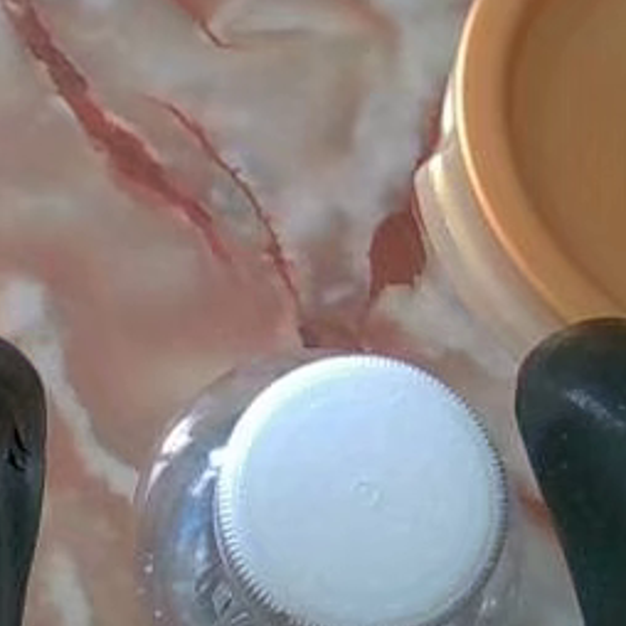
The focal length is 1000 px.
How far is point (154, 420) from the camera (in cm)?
24.5
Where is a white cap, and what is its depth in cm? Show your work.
Location: (363, 504)
Edges: (256, 399), (461, 604)
Span in pixels = √((461 - 256)² + (604 - 399)²) = 290 px
Real span ≈ 2.8 cm
Depth = focal length · real span / span in pixels = 1000 · 2.8 / 290 = 9.7 cm
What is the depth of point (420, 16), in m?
0.283
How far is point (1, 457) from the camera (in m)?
0.091
